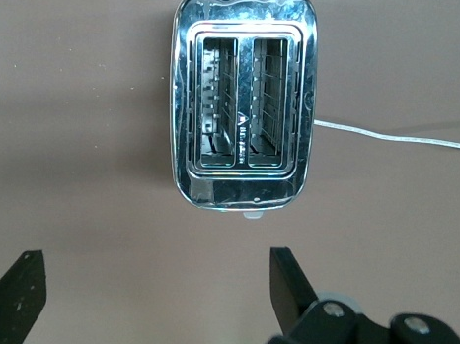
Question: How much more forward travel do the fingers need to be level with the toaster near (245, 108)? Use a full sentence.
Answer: To be level with the toaster near (245, 108), the gripper must still advance 25.1 centimeters.

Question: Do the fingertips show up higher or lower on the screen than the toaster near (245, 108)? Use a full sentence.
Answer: The fingertips are lower in the image.

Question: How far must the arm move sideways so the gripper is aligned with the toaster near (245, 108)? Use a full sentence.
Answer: The lateral shift required before the jaws line up with the toaster near (245, 108) is 8.0 centimeters to the right.

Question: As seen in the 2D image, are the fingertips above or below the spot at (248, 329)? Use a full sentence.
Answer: The fingertips appear above the spot at (248, 329) in the 2D image.

